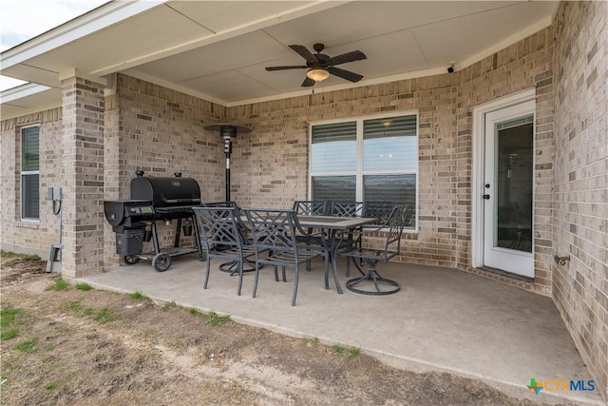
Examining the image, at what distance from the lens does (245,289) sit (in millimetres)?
3475

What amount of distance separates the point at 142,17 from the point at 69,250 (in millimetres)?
2935

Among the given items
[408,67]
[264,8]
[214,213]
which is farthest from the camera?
[408,67]

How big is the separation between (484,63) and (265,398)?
434cm

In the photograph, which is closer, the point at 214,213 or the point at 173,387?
the point at 173,387

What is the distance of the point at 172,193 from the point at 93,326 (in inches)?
86.9

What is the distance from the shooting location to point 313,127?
5750 millimetres

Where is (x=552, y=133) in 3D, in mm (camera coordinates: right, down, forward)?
(2432, -679, 3232)

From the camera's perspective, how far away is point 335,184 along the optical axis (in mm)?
5570

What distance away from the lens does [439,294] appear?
334 cm

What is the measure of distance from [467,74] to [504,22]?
0.97m

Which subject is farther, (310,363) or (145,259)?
(145,259)

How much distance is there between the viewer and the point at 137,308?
3154 mm

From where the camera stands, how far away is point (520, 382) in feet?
5.86

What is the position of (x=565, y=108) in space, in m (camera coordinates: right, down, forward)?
(2.14, -0.77, 2.71)

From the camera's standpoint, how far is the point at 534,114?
3.53m

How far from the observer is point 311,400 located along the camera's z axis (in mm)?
1774

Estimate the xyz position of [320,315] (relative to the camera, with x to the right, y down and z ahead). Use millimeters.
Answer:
(139, 939, 2766)

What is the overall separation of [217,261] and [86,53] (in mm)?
3053

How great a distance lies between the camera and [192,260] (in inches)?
198

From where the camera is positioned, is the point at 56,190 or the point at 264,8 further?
the point at 56,190

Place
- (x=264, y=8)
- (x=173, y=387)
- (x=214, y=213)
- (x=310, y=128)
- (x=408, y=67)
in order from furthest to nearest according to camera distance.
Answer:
(x=310, y=128), (x=408, y=67), (x=214, y=213), (x=264, y=8), (x=173, y=387)

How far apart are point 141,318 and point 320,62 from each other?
10.1ft
